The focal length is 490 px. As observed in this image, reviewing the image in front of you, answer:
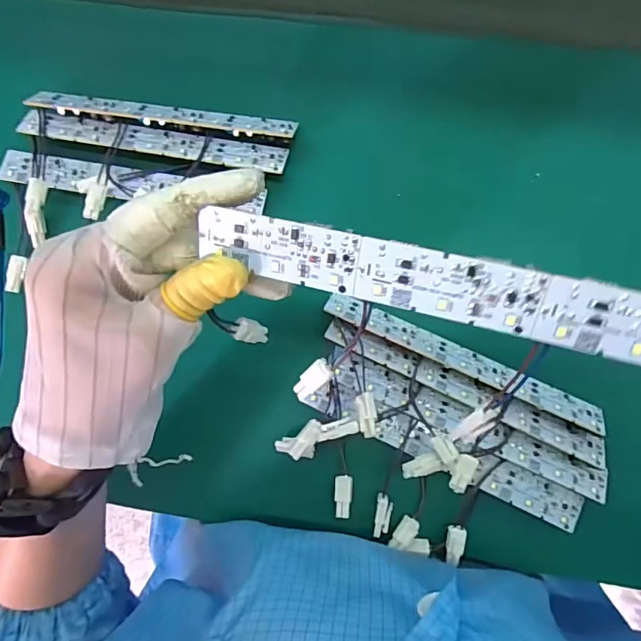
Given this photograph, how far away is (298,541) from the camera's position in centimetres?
26.5

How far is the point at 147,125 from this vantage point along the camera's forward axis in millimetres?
357

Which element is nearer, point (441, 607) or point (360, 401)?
point (441, 607)

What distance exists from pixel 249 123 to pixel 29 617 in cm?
33.6

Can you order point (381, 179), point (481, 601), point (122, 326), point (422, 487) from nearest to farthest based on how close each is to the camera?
point (122, 326), point (481, 601), point (422, 487), point (381, 179)

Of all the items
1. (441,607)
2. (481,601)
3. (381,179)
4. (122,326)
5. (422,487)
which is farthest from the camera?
(381,179)

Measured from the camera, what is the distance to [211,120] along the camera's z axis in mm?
350

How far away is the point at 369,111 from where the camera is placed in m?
0.358

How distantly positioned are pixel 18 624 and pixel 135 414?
171 millimetres

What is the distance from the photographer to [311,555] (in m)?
0.253

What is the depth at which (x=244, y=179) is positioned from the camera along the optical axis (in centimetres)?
18.7

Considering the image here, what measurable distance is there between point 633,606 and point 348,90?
0.847 m

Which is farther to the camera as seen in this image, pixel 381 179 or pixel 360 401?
pixel 381 179

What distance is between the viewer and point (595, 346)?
0.163 m

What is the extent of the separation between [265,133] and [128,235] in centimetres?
19.4

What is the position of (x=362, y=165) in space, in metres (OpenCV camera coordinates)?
(0.031, -0.115, 0.358)

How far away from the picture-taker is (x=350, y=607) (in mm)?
217

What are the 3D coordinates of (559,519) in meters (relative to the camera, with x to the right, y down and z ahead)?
(0.153, 0.127, 0.308)

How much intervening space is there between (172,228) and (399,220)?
20.9cm

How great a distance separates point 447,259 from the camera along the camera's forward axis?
167 millimetres

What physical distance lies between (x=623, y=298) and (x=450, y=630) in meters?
0.152

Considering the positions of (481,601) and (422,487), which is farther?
(422,487)

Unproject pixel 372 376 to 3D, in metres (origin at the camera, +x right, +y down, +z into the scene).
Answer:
(0.035, 0.038, 0.325)
